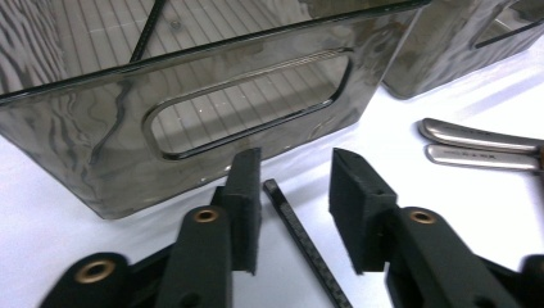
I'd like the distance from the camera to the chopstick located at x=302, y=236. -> Approximately 13.0 centimetres.
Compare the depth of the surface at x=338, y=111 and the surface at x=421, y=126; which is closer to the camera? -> The surface at x=338, y=111.
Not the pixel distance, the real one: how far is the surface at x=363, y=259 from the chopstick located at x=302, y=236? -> Approximately 5.6 centimetres.
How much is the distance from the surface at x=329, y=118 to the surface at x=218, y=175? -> Approximately 6.3 centimetres.
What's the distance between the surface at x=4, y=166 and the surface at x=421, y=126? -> Approximately 22.7 centimetres.
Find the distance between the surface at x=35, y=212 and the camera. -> Approximately 12.7 centimetres.
